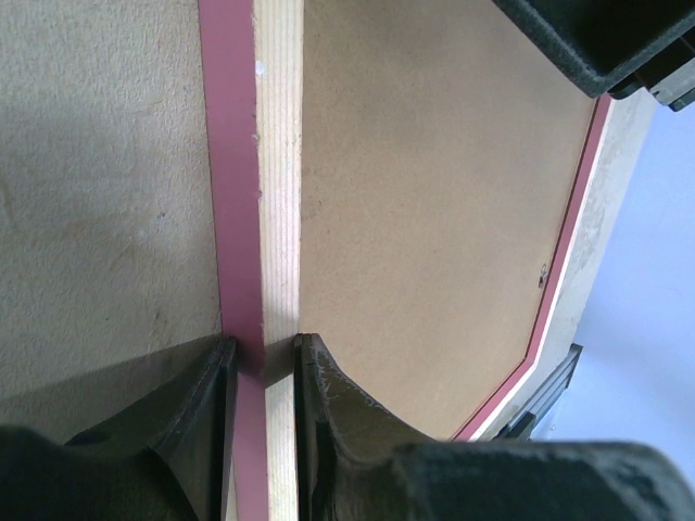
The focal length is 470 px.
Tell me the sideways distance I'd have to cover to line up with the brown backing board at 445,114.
8 cm right.
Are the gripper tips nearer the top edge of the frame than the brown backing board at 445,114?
No.
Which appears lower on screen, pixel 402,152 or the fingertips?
The fingertips.
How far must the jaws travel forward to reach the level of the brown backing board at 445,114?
11 cm.
